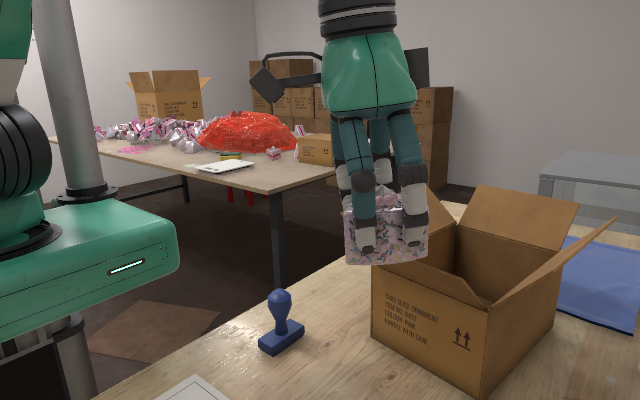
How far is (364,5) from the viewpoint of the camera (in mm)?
286

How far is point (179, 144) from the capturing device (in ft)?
7.361

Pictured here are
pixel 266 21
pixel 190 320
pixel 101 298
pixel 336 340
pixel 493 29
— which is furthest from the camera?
pixel 266 21

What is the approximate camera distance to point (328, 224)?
3.222 metres

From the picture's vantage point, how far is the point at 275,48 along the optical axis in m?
5.427

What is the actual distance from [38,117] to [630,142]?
516.4 cm

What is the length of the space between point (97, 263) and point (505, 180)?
4.014 meters

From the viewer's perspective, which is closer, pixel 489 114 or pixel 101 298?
pixel 101 298

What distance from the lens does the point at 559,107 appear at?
3478 mm

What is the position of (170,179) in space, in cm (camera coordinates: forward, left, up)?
(478.8, 176.4, 24.2)

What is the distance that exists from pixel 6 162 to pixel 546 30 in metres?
3.966

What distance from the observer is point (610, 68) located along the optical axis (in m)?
3.191

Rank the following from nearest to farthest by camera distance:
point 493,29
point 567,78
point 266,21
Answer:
1. point 567,78
2. point 493,29
3. point 266,21

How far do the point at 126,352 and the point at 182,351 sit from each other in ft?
4.850

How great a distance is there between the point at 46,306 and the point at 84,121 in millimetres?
300

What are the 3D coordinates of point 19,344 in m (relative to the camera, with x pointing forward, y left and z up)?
(0.613, 0.454, -0.218)

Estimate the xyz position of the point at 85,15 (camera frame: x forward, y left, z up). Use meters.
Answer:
(3.977, 2.298, 1.808)

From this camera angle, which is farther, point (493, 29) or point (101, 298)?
point (493, 29)

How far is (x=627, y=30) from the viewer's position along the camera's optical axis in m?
3.070

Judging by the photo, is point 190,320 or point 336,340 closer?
point 336,340

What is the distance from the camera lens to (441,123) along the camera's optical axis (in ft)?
12.743

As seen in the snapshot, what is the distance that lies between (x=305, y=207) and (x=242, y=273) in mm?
1291

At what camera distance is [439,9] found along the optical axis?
392.6 centimetres
